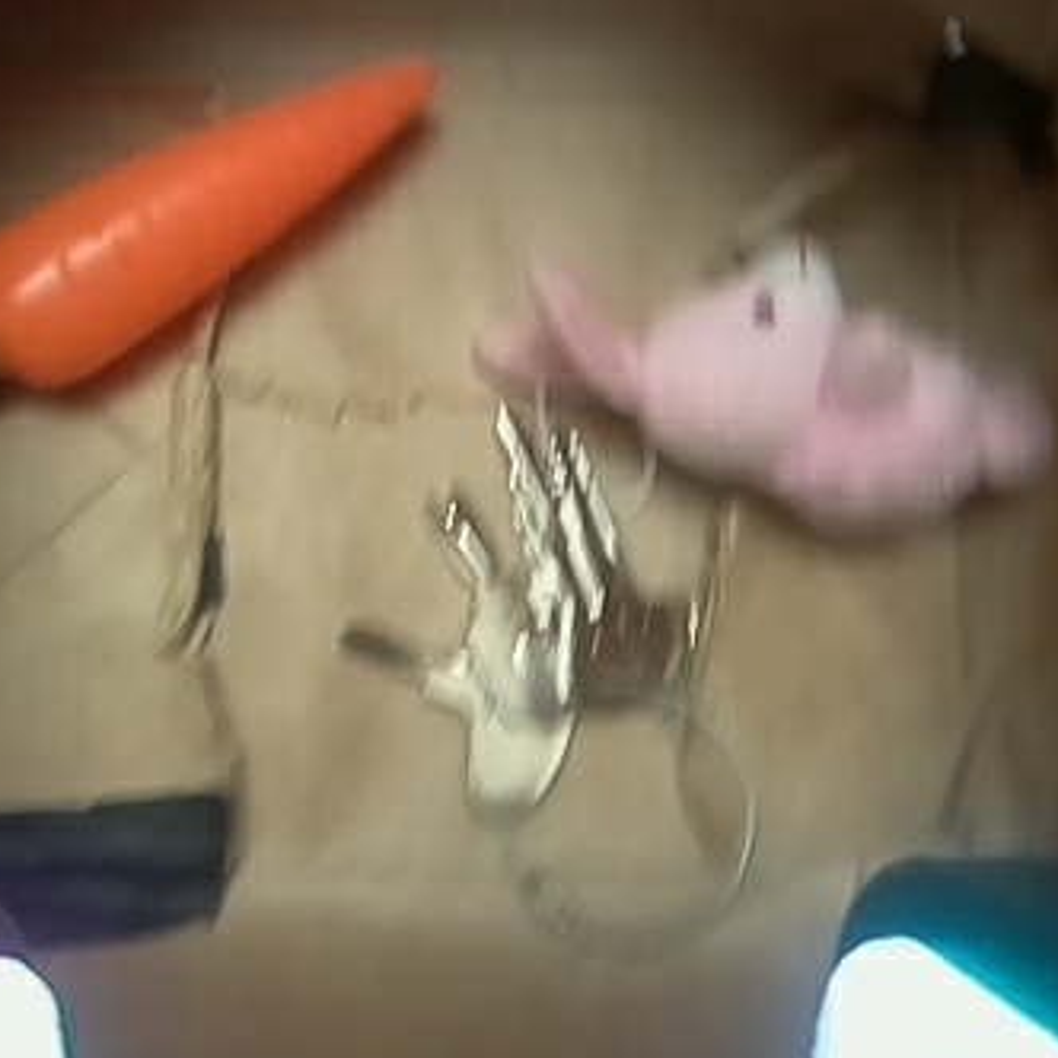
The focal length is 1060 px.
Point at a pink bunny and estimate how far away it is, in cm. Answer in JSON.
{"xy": [766, 387], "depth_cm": 17.7}
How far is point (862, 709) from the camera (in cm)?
21.5
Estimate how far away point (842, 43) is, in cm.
21.0
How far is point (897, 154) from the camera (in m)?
0.207
